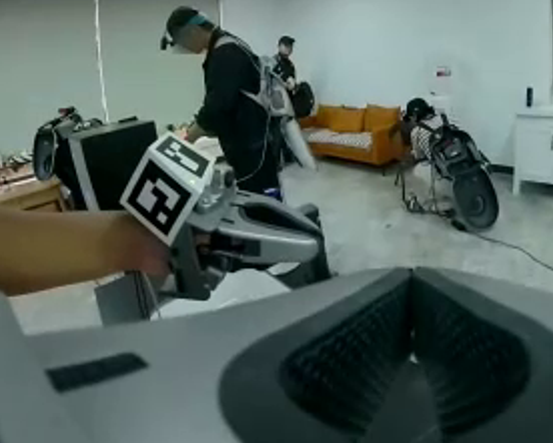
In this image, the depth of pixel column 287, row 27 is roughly 4.256 m.
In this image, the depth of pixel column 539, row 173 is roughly 1.767 m.
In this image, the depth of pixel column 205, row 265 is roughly 0.351 m.
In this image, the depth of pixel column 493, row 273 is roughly 1.448 m.
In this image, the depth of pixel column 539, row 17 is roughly 1.484 m.
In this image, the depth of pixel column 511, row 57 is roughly 1.854 m.
